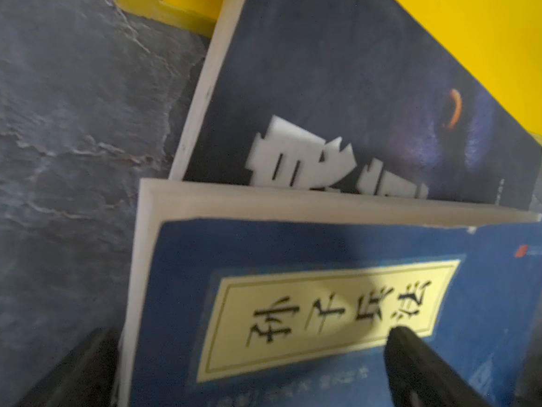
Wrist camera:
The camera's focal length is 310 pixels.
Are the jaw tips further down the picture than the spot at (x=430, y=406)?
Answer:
no
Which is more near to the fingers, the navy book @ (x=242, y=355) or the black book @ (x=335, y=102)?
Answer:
the navy book
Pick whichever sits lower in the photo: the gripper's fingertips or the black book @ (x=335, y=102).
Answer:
the gripper's fingertips
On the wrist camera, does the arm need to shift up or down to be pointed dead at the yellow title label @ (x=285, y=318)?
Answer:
up
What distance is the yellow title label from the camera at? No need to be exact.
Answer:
approx. 0.08 m
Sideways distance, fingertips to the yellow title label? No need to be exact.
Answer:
0.01 m to the right
